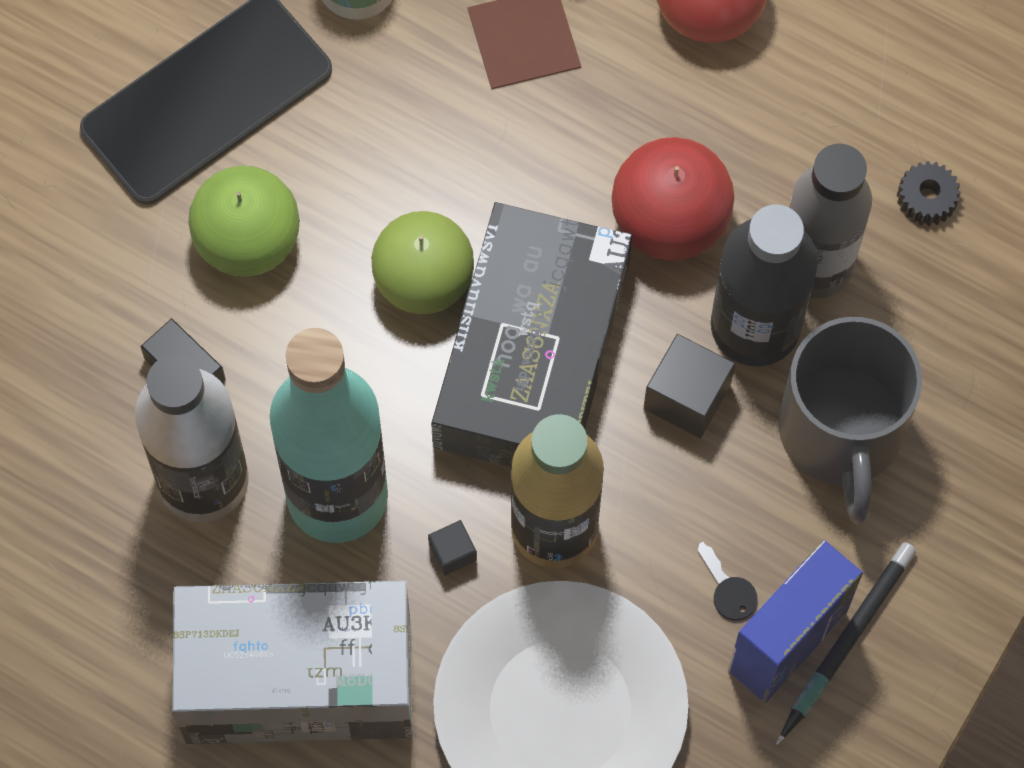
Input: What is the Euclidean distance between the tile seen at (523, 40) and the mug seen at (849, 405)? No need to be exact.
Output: Approx. 1 foot
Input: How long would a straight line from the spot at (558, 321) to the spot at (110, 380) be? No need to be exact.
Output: Approx. 1 foot
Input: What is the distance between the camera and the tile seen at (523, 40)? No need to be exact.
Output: Approx. 6 feet
